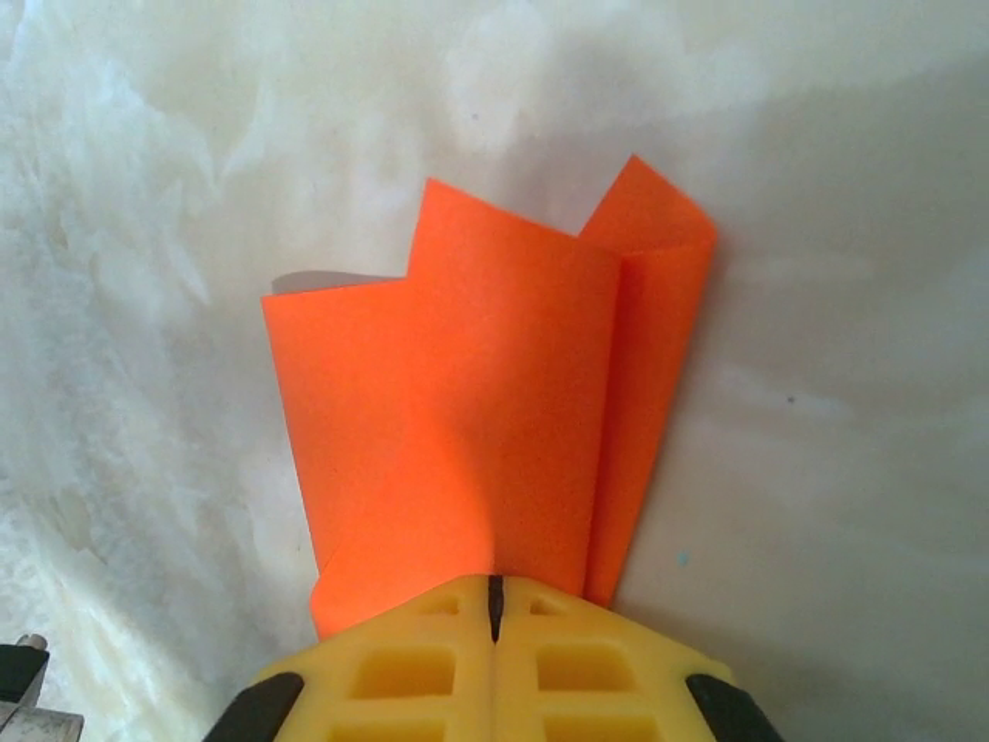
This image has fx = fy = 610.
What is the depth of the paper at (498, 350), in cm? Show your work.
True size ≈ 5.1 cm
Opposite edges: (481, 202), (524, 575)
Size in pixels = √((524 − 481)² + (575 − 202)²) = 375 px
Distance = focal length × true size ÷ size in pixels = 610 × 5.1 ÷ 375 = 8.3 cm
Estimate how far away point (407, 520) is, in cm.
10.0
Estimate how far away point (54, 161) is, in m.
0.156
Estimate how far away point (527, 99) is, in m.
0.072
